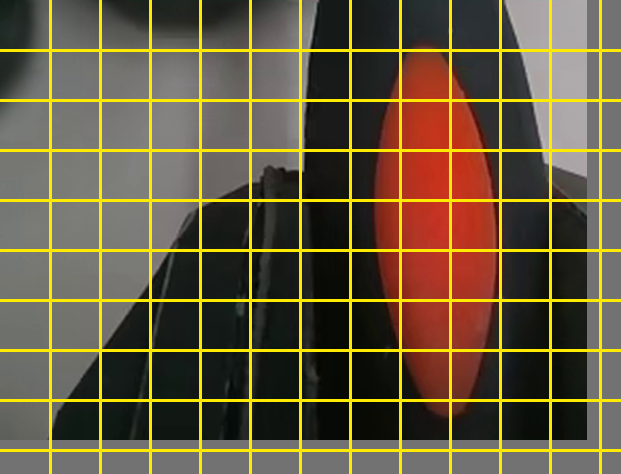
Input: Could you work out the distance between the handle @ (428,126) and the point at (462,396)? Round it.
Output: Approx. 1 inch.
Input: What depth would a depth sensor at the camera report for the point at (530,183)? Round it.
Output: Approx. 3 inches.
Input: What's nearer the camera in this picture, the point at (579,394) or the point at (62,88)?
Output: The point at (579,394).
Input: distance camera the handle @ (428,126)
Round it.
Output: Approx. 3 inches.
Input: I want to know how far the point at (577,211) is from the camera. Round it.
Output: Approx. 3 inches.
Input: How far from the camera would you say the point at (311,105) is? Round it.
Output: Approx. 3 inches.
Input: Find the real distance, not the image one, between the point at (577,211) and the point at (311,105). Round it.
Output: Approx. 1 inch.
